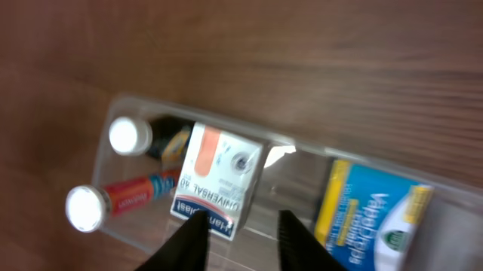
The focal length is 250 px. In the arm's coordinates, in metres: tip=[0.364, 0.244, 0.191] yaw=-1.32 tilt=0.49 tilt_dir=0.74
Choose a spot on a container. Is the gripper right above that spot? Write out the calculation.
Container: pixel (447, 245)
Where the gripper would land: (280, 165)
Error right in the image ≈ 0.165 m
Error up in the image ≈ -0.074 m
Image right, in the arm's axes = (cos(yaw), sin(yaw)) = (cos(-1.32), sin(-1.32)) = (0.248, -0.969)
Image up, in the arm's axes = (-sin(yaw), cos(yaw)) = (0.969, 0.248)
Move = error right × image right + error up × image up = 0.165 × (0.248, -0.969) + (-0.074) × (0.969, 0.248) = (-0.031, -0.178) m
Goal = tip + move = (0.364, 0.244) + (-0.031, -0.178) = (0.333, 0.066) m
Distance to move = √((-0.031)² + (-0.178)²) = 0.181 m
Lined up (within 0.02 m)? 0.181 ≥ 0.02, so no
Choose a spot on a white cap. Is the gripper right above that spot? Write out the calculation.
White cap: pixel (130, 131)
Where the gripper would land: (280, 165)
Error right in the image ≈ -0.115 m
Error up in the image ≈ 0.037 m
Image right, in the arm's axes = (cos(yaw), sin(yaw)) = (cos(-1.32), sin(-1.32)) = (0.248, -0.969)
Image up, in the arm's axes = (-sin(yaw), cos(yaw)) = (0.969, 0.248)
Move = error right × image right + error up × image up = -0.115 × (0.248, -0.969) + 0.037 × (0.969, 0.248) = (0.007, 0.121) m
Goal = tip + move = (0.364, 0.244) + (0.007, 0.121) = (0.371, 0.365) m
Distance to move = √(0.007² + 0.121²) = 0.121 m
Lined up (within 0.02 m)? 0.121 ≥ 0.02, so no
